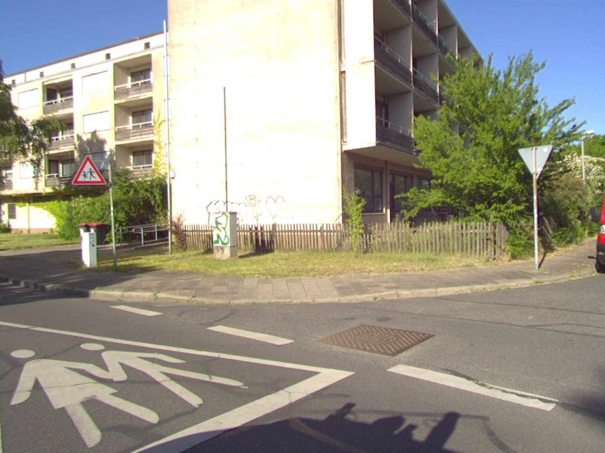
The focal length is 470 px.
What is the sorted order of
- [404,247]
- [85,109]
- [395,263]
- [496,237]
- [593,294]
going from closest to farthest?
[593,294], [395,263], [496,237], [404,247], [85,109]

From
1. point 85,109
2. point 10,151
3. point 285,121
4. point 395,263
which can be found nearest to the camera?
point 395,263

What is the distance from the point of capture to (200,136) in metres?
20.1

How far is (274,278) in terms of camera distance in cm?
1052

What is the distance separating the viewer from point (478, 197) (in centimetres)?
1283

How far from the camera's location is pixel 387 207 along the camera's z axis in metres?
20.5

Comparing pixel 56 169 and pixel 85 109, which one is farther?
pixel 56 169

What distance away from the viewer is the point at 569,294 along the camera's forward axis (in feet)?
26.1

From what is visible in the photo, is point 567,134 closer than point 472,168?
Yes

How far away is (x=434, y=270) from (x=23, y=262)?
13993 millimetres

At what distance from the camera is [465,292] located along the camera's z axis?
8.99 m

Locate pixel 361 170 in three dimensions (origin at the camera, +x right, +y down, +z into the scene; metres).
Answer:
(2.33, -2.17, 18.55)

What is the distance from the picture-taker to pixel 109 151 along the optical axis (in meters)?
33.5

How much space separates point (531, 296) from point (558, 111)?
5.93m

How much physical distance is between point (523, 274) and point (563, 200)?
1020cm

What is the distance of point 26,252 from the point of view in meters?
21.7

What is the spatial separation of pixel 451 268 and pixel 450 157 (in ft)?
11.8

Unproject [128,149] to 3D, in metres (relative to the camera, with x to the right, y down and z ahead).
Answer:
(-12.43, -5.43, 34.20)

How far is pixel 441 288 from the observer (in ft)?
29.4

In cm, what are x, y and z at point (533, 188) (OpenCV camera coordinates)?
(627, -99, 1262)

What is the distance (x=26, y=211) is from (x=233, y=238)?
34978 millimetres

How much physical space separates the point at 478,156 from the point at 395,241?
3.22 metres

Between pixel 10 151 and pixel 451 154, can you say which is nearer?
pixel 451 154
